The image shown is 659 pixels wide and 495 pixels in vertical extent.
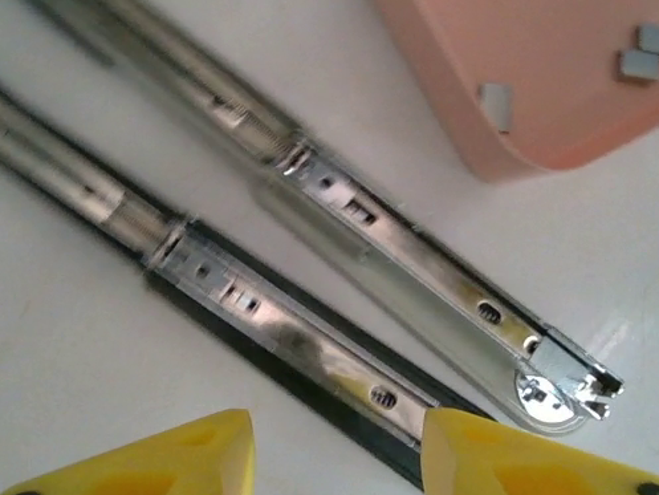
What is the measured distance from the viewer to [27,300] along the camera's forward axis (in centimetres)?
18.7

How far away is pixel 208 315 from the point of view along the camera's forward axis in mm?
170

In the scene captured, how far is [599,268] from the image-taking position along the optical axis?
0.21 metres

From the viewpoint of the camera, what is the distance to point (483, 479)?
66 mm

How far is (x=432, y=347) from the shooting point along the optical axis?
197mm

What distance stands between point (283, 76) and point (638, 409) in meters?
0.19

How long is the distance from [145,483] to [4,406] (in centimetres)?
14.3

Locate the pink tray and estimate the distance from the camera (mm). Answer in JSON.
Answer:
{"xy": [566, 96], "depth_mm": 220}

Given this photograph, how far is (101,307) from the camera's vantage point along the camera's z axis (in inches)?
7.47

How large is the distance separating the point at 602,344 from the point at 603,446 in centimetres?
3.9

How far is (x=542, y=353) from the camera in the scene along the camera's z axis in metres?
0.17

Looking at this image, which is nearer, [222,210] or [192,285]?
[192,285]

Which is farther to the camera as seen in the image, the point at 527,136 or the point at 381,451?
the point at 527,136

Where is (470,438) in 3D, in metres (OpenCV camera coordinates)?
(0.021, 0.028, 0.077)

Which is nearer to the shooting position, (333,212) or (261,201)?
(333,212)

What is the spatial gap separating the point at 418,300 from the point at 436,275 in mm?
18

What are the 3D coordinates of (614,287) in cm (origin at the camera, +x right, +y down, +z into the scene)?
(11.7, 1.6, 21.2)

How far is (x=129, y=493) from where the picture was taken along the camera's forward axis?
0.07 meters
